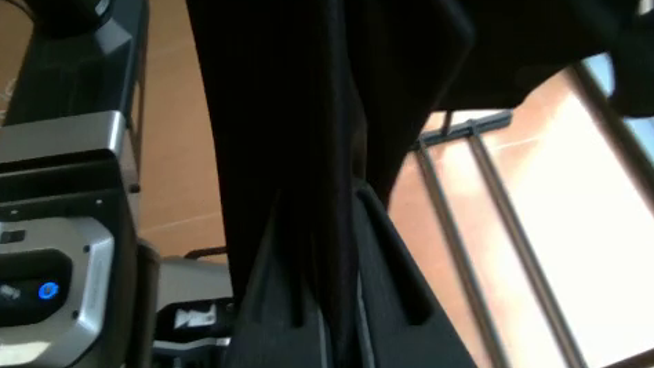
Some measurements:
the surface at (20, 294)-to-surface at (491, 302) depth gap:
70.9 centimeters
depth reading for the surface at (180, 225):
133.7 centimeters
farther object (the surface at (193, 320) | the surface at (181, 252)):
The surface at (181, 252)
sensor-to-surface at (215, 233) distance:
130.6 centimeters
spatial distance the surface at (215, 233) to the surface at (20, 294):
92.4 centimeters
